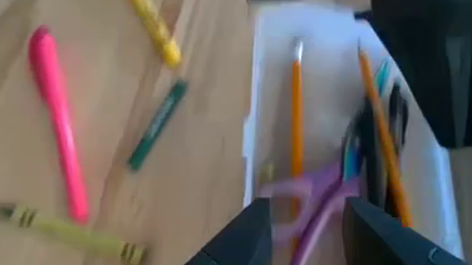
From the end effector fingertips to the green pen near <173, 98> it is 193 millimeters.
